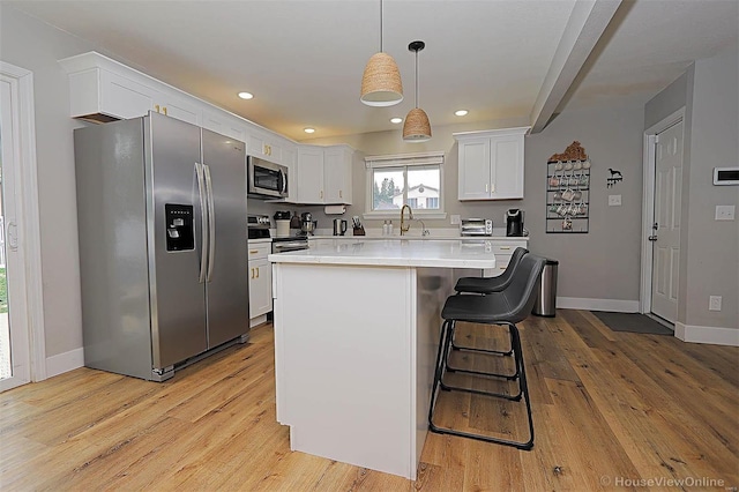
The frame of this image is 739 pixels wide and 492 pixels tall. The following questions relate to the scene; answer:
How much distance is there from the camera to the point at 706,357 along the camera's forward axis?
2.86m

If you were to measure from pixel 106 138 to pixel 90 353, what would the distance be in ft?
5.22

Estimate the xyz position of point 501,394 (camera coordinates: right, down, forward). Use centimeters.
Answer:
(83, 93, 225)

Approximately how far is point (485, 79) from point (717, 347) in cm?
315

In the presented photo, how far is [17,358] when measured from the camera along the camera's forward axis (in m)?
2.40

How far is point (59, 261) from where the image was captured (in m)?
2.58

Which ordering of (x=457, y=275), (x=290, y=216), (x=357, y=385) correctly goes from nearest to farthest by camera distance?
(x=357, y=385), (x=457, y=275), (x=290, y=216)

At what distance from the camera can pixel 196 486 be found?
1.45 m

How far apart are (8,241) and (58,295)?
45 cm

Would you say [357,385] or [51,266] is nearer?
[357,385]

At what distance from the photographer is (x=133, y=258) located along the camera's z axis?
2.46 m

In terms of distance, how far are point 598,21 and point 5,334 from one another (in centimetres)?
424

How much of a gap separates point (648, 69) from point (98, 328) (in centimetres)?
515

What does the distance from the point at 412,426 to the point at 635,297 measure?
13.8 feet

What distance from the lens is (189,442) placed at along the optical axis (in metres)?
1.75

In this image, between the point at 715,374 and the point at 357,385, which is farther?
the point at 715,374

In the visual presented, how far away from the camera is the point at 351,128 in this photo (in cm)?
519

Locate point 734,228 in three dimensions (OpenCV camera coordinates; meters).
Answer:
(3.19, -0.16, 3.14)

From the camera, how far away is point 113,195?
2512 mm

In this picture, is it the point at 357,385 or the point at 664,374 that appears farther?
the point at 664,374

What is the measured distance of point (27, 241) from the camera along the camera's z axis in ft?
7.89

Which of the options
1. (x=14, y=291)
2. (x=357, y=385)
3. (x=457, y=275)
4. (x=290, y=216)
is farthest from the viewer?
(x=290, y=216)

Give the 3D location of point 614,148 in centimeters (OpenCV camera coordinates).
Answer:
(299, -119, 438)
